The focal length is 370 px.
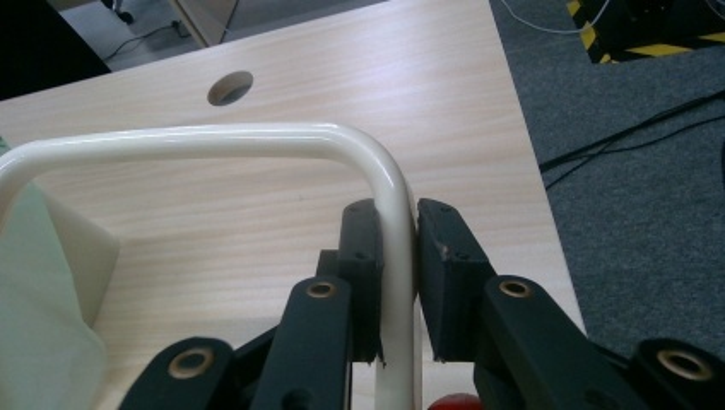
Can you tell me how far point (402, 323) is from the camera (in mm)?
90

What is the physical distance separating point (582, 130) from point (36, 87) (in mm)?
1840

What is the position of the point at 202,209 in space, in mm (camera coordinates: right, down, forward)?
(-123, 3, 286)

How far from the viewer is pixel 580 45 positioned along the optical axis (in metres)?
1.164

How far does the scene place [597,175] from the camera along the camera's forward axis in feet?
3.047

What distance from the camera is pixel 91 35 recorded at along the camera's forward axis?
2163 millimetres

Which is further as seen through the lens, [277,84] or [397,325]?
[277,84]

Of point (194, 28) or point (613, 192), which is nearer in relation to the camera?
point (613, 192)

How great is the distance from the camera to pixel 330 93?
320 millimetres

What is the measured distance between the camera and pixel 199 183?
0.992 ft

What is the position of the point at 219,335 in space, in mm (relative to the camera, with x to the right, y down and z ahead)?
(-87, 80, 226)

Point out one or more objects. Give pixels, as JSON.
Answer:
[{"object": "ring", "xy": [212, 142]}]

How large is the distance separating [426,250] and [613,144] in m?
1.092

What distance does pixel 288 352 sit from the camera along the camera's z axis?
5.4 cm

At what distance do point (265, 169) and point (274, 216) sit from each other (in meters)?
0.046

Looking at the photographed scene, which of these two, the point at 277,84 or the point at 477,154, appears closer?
the point at 477,154

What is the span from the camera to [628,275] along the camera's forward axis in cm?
79.5

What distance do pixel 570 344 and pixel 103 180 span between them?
1.295 ft
